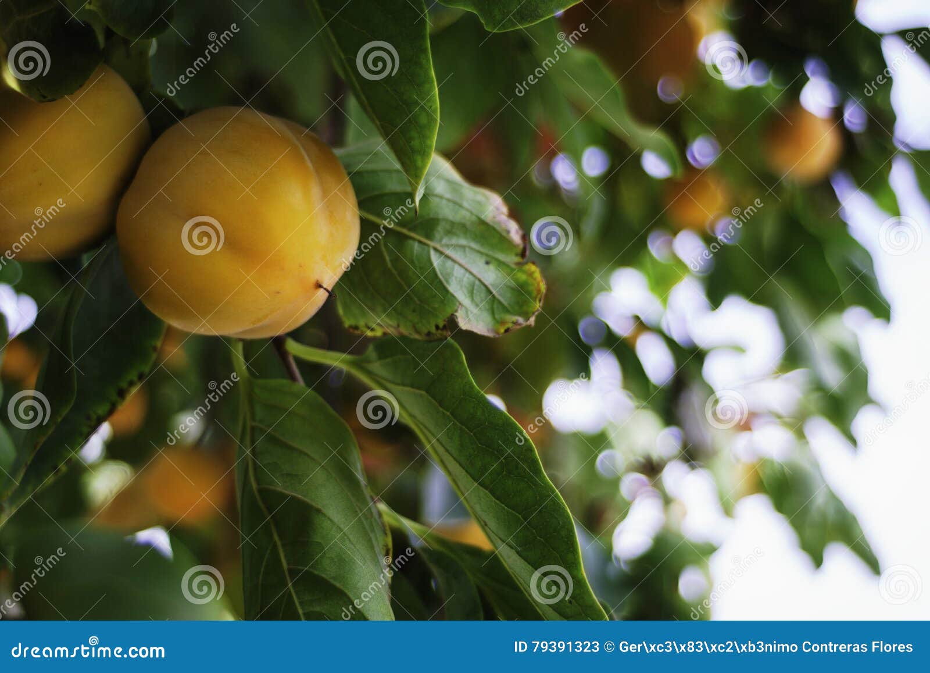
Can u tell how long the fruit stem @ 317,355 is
22 mm.
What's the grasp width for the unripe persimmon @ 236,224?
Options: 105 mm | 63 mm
63 mm
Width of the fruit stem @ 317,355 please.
5 mm.
